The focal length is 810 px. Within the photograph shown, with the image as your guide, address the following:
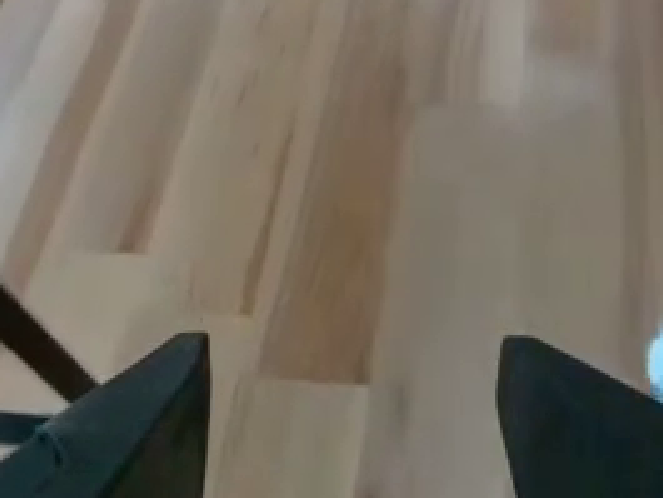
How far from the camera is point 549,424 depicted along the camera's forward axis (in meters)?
0.091

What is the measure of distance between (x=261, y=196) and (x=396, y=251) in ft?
0.188

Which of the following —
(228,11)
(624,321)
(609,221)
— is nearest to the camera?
(624,321)

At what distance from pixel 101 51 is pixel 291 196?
13.0 centimetres

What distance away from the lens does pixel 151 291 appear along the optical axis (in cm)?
29.1

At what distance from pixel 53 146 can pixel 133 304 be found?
0.092 meters

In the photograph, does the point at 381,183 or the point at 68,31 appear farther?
the point at 68,31

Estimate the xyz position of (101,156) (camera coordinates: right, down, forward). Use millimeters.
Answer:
(-95, -38, 330)

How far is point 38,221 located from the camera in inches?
12.47

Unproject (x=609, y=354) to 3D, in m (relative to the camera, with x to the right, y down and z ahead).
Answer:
(0.085, 0.032, 0.252)

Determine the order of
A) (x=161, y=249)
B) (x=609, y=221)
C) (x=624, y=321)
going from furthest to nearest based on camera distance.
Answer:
(x=161, y=249)
(x=609, y=221)
(x=624, y=321)

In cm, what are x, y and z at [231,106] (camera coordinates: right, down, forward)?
(-4.2, -5.9, 33.3)

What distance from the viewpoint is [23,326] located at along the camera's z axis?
0.626 ft

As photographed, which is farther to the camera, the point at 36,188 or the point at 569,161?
the point at 36,188

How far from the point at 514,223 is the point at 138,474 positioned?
0.754 feet

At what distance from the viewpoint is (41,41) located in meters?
0.376

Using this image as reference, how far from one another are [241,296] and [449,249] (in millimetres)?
74

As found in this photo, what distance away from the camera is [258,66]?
34.3 cm

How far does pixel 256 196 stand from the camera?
1.004 feet

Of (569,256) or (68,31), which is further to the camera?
(68,31)

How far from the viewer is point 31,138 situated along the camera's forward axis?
342 millimetres

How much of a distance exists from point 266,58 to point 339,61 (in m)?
0.032

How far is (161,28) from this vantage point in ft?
1.204
